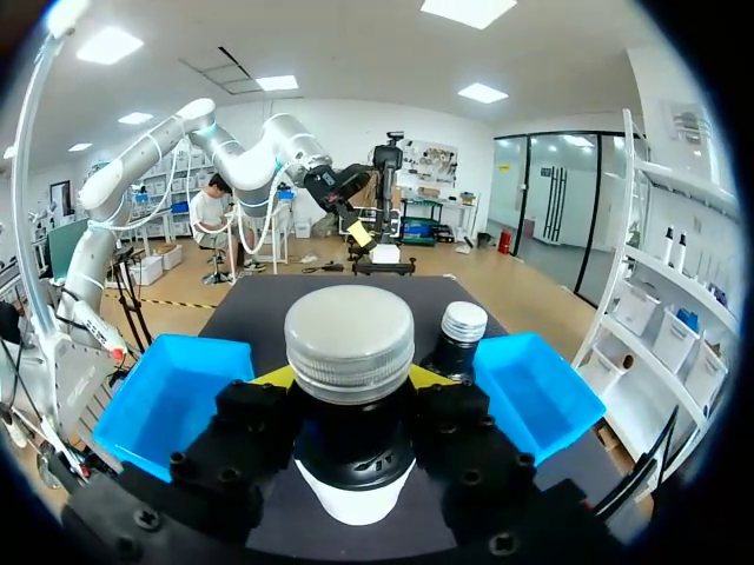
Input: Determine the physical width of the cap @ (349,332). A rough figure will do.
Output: In reality, the cap @ (349,332) is 42 mm wide.
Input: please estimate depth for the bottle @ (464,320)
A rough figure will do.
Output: The picture puts the bottle @ (464,320) at a depth of 192 mm.
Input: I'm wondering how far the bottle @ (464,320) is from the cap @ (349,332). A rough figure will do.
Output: As the crow flies, the cap @ (349,332) to the bottle @ (464,320) is 147 mm.
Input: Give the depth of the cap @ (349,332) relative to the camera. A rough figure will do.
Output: The cap @ (349,332) sits 77 mm from the camera.
